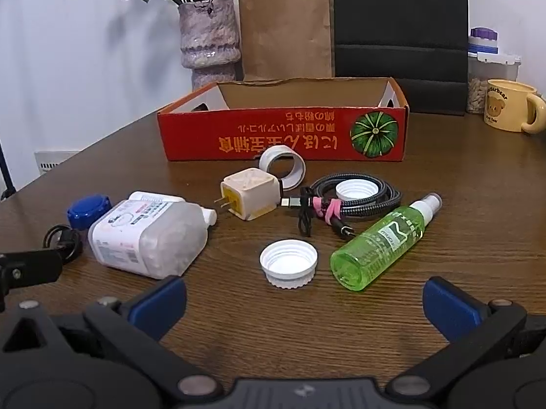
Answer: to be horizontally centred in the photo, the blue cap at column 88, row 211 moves right.
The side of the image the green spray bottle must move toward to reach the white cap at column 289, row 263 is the left.
